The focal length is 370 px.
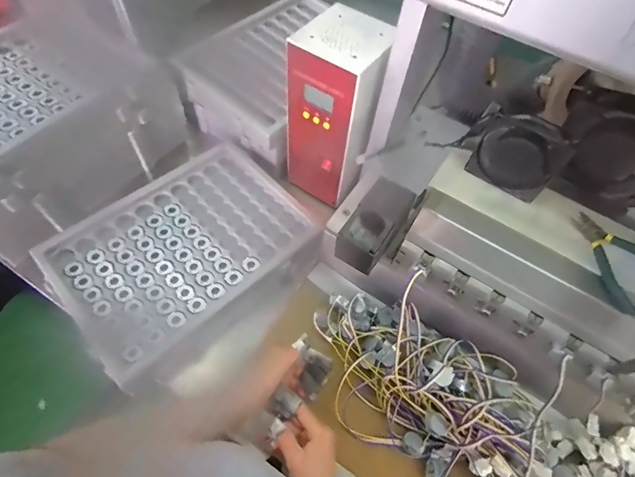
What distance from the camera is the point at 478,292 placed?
437mm

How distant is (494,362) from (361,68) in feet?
1.530

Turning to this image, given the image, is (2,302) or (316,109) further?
(2,302)

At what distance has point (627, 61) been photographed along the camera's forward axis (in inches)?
13.52

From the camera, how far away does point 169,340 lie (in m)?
0.542

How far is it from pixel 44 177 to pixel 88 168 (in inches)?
2.95

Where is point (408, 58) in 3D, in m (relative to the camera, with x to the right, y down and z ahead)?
(0.117, -0.232, 0.477)

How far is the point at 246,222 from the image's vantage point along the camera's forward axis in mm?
668

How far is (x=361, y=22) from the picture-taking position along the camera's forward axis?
1.758ft

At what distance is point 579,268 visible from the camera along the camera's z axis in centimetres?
43.4

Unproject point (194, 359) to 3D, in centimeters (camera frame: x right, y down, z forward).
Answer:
(-19.6, 19.3, 58.4)

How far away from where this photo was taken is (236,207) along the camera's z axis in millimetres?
681

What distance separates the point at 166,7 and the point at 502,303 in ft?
3.795

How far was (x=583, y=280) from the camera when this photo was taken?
0.430m

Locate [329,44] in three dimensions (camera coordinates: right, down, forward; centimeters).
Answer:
(1.6, -27.0, 51.5)

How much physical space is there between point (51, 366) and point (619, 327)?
98.3 centimetres

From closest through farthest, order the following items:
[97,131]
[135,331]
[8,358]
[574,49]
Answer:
1. [574,49]
2. [135,331]
3. [97,131]
4. [8,358]

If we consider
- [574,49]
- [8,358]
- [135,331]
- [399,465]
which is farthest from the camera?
[8,358]

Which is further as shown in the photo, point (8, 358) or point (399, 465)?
point (8, 358)

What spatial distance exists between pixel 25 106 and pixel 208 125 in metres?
0.323

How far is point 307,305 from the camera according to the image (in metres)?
0.583

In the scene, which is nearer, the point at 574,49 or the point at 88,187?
the point at 574,49

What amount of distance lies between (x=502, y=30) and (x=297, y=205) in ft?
1.388
